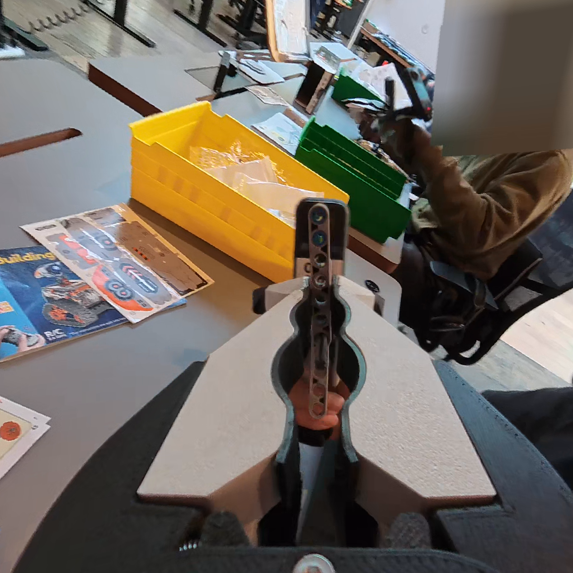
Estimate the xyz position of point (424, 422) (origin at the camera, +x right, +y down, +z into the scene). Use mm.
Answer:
(30, 29, 72)

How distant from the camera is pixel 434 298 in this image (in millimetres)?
1088

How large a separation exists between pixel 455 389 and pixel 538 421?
0.380m

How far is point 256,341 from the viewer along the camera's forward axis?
0.104 m

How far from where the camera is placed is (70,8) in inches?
115.43

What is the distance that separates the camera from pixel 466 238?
3.217 feet

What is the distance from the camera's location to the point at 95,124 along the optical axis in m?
0.660

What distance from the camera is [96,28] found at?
112.03 inches

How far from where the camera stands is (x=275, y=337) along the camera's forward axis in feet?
0.342

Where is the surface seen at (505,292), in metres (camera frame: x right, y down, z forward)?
(0.722, 0.027, 1.107)

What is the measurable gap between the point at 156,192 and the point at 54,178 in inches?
4.77

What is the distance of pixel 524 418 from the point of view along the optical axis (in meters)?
0.363

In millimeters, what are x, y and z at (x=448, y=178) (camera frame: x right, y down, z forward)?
(445, -279, 959)

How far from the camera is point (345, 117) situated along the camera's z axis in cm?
146.7

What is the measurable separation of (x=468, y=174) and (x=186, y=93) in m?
0.824
